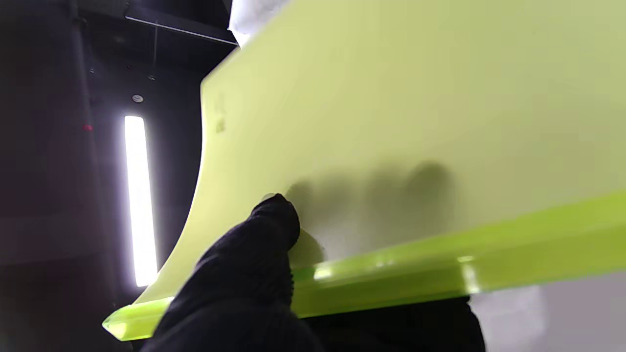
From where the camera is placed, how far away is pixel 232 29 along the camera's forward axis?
1.147 m

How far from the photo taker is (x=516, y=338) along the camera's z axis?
55.0cm

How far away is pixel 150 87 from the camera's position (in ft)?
9.051

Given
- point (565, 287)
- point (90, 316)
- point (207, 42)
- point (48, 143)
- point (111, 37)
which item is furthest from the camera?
point (207, 42)

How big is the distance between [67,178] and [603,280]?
2607 millimetres

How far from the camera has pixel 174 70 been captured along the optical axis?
9.986ft

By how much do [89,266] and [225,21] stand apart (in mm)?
2981

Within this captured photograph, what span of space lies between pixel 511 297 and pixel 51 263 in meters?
2.283

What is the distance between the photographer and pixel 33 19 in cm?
209.4

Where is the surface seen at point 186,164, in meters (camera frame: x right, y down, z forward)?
(-1.161, -0.216, 2.556)

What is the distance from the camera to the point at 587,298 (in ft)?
1.535

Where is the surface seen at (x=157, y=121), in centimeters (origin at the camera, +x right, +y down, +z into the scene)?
(-147.5, -63.9, 261.7)

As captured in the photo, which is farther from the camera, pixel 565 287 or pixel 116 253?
pixel 116 253

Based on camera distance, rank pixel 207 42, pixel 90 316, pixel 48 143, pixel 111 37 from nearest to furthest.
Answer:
pixel 90 316 < pixel 48 143 < pixel 111 37 < pixel 207 42

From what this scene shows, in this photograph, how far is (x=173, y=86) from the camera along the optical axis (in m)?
2.933

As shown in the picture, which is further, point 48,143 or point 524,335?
point 48,143

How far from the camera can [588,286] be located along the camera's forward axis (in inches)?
18.27

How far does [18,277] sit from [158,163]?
48.06 inches

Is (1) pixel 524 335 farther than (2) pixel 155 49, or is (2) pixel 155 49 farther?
(2) pixel 155 49

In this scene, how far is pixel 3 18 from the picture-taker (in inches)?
76.43

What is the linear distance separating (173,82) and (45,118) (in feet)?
4.267

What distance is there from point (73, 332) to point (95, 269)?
365 mm

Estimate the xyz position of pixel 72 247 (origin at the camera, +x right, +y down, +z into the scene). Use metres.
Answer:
(-1.523, 0.388, 1.710)
